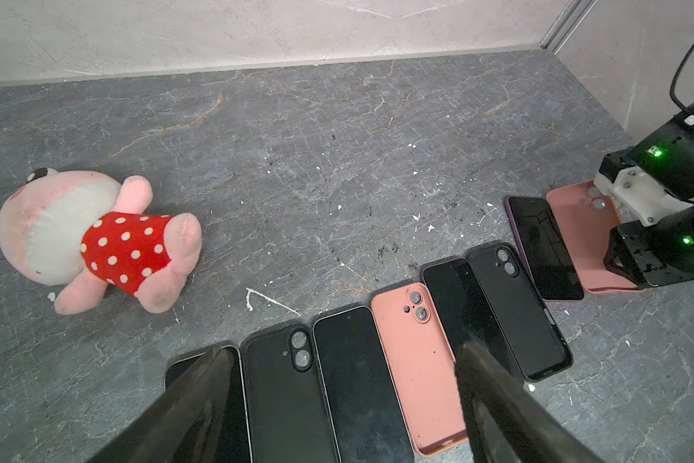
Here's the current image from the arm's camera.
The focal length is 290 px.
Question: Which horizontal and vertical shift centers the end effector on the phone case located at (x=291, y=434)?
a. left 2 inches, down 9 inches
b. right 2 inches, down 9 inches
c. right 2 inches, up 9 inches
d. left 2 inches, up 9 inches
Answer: a

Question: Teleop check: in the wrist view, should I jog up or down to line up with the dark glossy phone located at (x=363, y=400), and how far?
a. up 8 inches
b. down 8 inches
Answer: b

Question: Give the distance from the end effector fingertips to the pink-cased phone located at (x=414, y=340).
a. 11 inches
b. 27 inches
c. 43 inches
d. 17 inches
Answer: a

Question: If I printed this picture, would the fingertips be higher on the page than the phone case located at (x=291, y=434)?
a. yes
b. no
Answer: a

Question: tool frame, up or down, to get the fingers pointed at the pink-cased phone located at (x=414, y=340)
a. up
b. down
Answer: b

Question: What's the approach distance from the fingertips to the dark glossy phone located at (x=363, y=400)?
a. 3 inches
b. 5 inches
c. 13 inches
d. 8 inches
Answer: b

